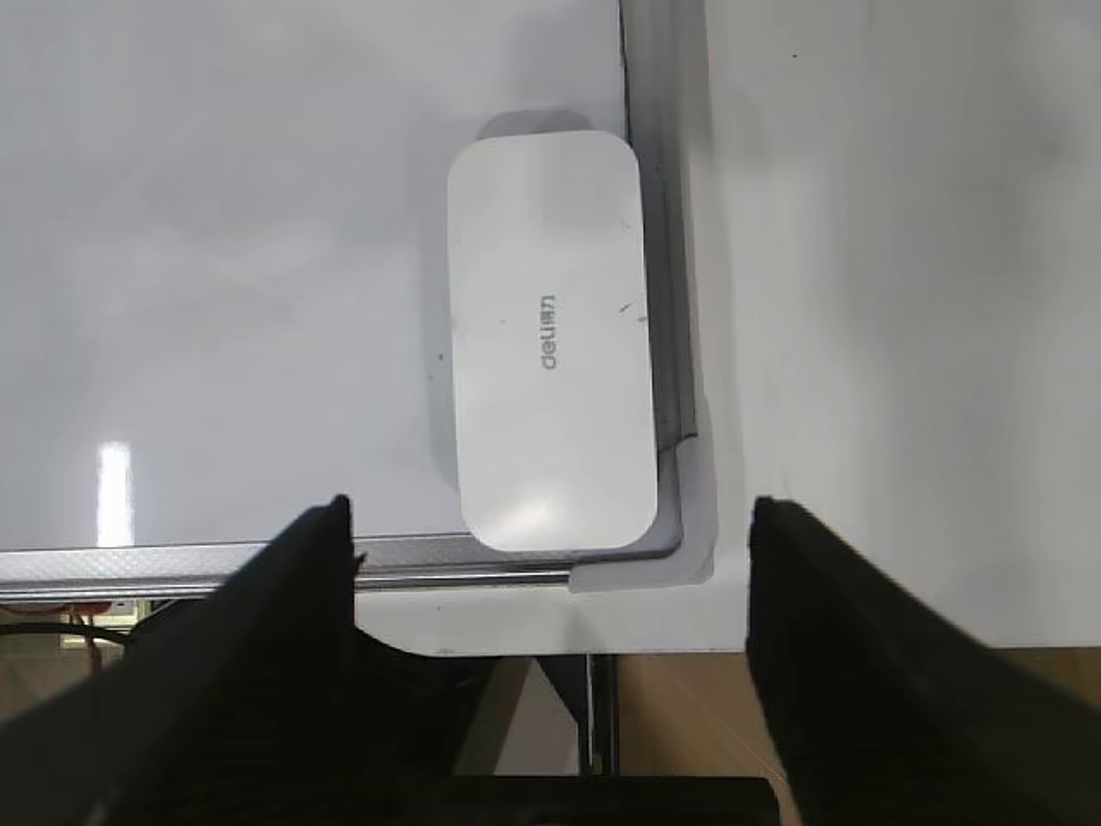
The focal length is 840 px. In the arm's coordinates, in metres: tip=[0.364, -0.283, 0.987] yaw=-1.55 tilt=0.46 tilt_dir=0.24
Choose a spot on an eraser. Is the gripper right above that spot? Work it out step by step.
Eraser: pixel (551, 341)
Spot straight below the gripper: (586, 470)
Error right in the picture ≈ -0.011 m
Error up in the picture ≈ 0.040 m
Picture right, in the arm's axes = (cos(yaw), sin(yaw)) = (cos(-1.55), sin(-1.55)) = (0.021, -1.000)
Picture up, in the arm's axes = (-sin(yaw), cos(yaw)) = (1.000, 0.021)
Move = error right * picture right + error up * picture up = -0.011 * (0.021, -1.000) + 0.040 * (1.000, 0.021) = (0.040, 0.012) m
New position = tip + move = (0.364, -0.283) + (0.040, 0.012) = (0.404, -0.271) m
Distance to move = sqrt(0.040^2 + 0.012^2) = 0.042 m
Lined up (within 0.02 m)? 0.042 >= 0.02, so no
